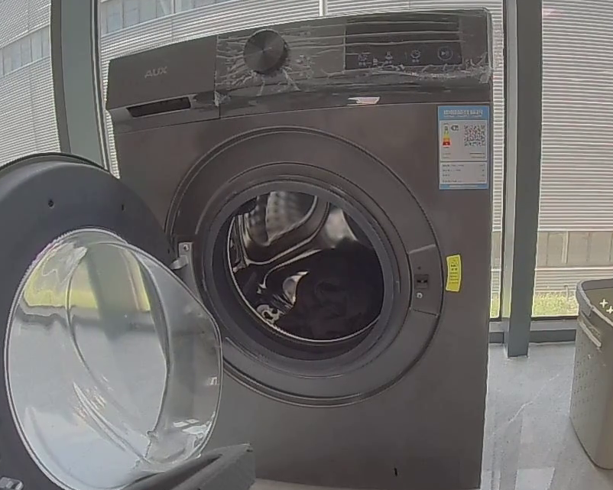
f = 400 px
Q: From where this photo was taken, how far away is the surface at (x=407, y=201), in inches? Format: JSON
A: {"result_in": 20.6}
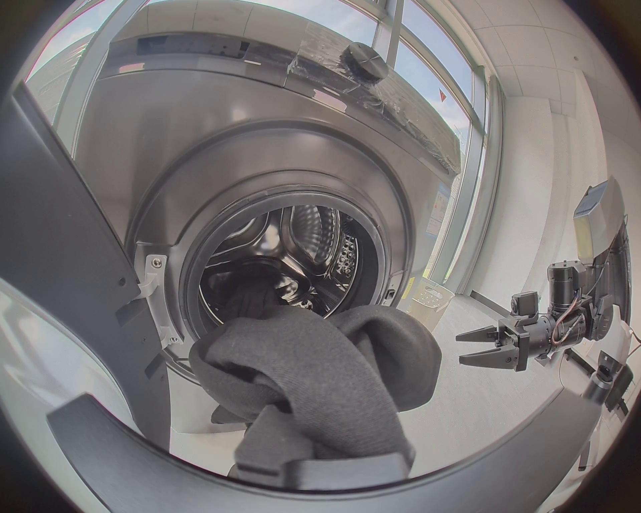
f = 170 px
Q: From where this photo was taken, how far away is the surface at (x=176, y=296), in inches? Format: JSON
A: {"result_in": 6.3}
